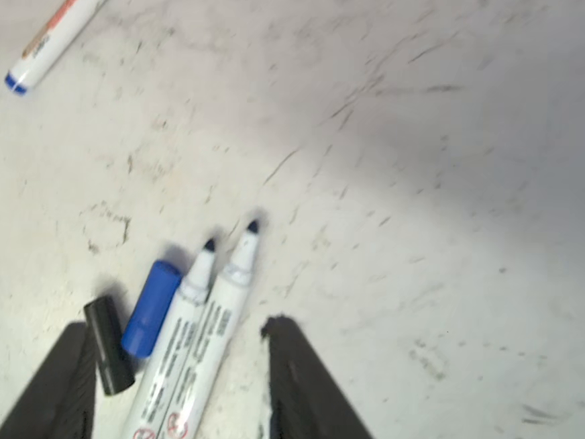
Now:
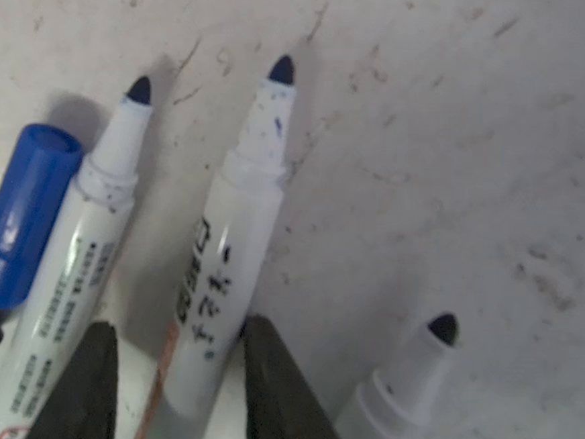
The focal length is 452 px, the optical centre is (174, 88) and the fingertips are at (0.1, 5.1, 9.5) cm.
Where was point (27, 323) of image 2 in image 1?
[152, 366]
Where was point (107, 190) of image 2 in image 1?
[194, 295]
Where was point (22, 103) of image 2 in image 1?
[152, 248]
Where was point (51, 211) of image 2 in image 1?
[166, 304]
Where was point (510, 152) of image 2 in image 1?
[397, 285]
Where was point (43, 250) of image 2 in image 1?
[161, 325]
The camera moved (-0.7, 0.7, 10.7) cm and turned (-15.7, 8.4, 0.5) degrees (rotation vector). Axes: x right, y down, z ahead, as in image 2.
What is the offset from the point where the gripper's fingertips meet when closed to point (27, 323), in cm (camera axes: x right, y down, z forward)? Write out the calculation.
Match in image 1: (152, 366)
Lens distortion: small, but non-square pixels can throw off triangulation
Depth ≈ 9.3 cm
Right of the camera ≈ -3.0 cm
Down from the camera ≈ 4.5 cm
Offset = (right, down, depth) − fingertips = (-3.0, 4.5, 9.3) − (0.1, 5.1, 9.5) = (-3.1, -0.6, -0.2) cm
Is that point where the fingertips would close? maybe
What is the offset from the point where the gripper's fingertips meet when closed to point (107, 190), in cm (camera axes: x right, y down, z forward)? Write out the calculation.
Match in image 1: (194, 295)
Lens distortion: small, but non-square pixels can throw off triangulation
Depth ≈ 8.7 cm
Right of the camera ≈ -1.3 cm
Down from the camera ≈ 1.8 cm
Offset = (right, down, depth) − fingertips = (-1.3, 1.8, 8.7) − (0.1, 5.1, 9.5) = (-1.4, -3.3, -0.8) cm
Is that point where the fingertips would close? no
